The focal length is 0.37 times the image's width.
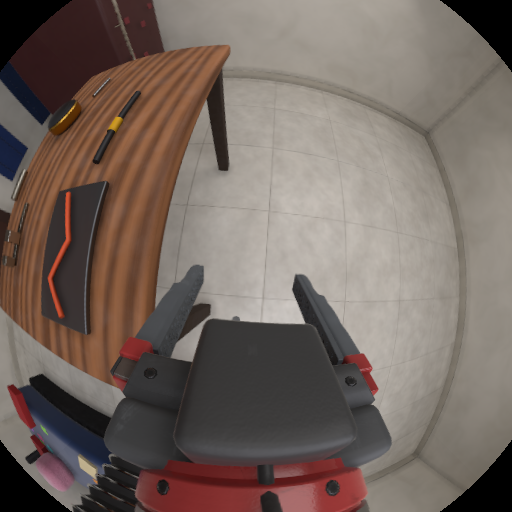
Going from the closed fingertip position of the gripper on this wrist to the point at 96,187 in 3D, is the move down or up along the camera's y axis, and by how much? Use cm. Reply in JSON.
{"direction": "up", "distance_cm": 13.9}

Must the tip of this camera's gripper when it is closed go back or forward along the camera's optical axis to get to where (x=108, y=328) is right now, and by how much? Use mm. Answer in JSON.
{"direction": "forward", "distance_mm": 46}

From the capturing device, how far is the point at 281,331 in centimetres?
4.5

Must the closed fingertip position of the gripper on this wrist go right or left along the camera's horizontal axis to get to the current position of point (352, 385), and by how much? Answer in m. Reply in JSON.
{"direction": "right", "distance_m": 0.039}

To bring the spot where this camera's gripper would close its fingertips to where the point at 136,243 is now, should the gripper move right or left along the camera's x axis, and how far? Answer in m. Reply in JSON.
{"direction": "left", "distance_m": 0.167}

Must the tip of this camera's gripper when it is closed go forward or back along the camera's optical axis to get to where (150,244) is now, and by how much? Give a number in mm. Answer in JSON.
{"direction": "forward", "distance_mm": 77}

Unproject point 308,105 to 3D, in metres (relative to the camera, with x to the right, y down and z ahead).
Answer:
(0.480, -1.376, 1.309)

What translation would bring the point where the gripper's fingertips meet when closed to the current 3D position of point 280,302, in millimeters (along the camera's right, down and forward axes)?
(141, 235, 849)

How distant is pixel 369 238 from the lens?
1120 mm

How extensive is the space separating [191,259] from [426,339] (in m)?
1.926

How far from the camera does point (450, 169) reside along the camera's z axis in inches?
47.10

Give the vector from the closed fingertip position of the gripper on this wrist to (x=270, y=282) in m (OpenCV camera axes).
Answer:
(0.085, 0.125, 0.863)

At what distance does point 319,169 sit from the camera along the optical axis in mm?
1179

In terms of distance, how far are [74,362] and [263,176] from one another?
123.5 centimetres

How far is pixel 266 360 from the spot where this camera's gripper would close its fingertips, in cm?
13.2

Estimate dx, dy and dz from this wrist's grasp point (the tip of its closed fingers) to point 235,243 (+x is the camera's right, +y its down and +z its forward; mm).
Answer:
(-108, -90, 886)

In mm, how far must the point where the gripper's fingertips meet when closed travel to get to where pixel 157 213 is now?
185

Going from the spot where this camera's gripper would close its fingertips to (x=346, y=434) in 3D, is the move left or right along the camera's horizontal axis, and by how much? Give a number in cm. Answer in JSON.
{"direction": "right", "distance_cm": 2.1}

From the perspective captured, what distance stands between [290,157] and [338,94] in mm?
1256

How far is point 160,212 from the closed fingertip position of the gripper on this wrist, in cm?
18.8
